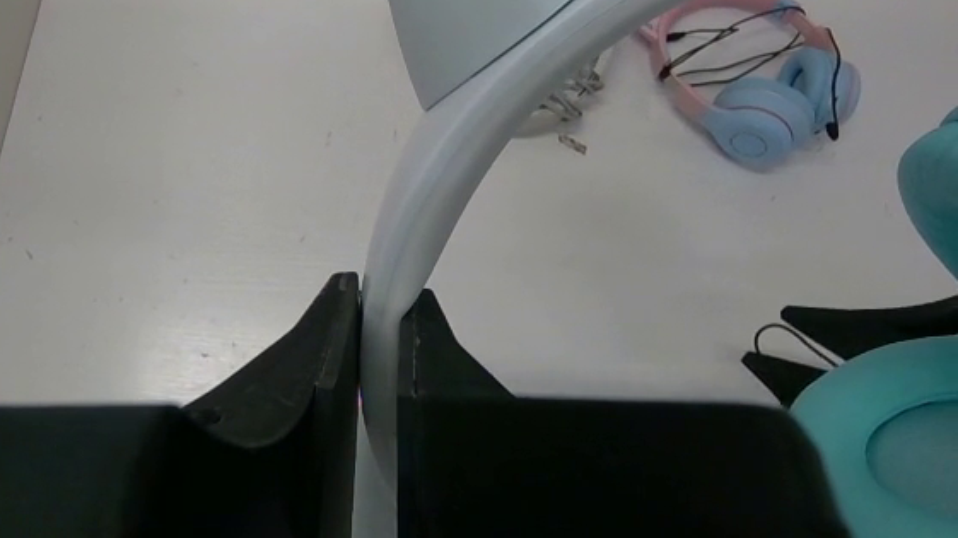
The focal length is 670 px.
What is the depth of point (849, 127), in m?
0.69
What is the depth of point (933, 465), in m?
0.17
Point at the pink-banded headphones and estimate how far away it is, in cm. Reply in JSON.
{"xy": [762, 118], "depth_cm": 60.4}
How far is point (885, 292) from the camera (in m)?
0.63
